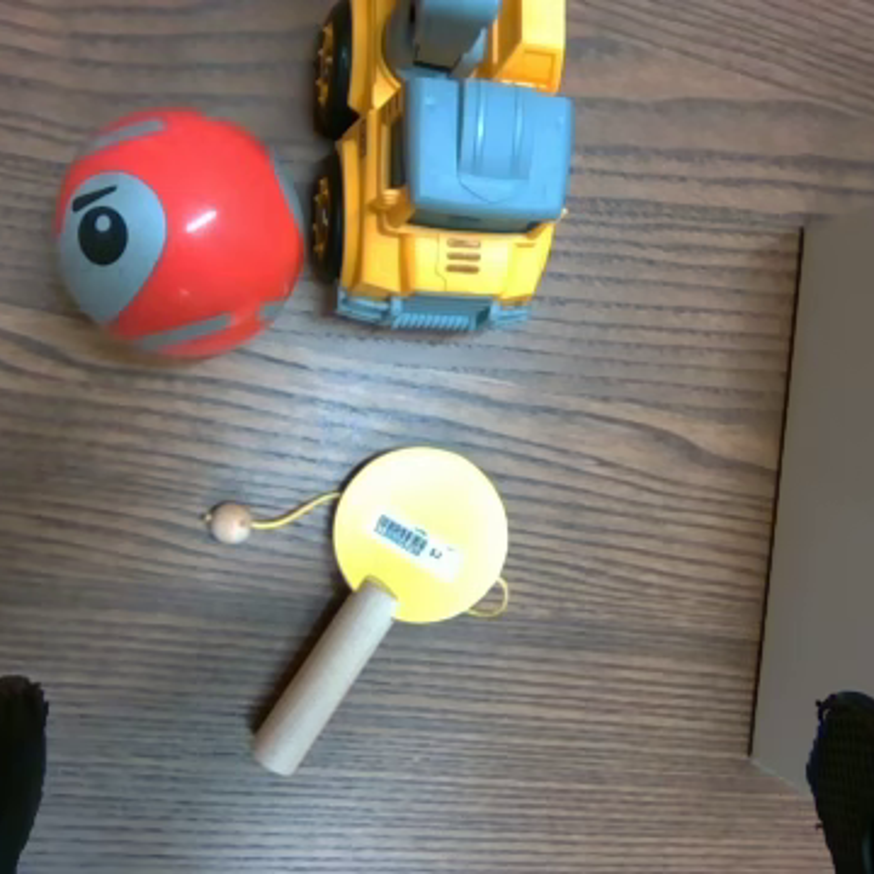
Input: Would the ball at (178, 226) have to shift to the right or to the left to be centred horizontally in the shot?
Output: right
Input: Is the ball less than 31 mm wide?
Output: no
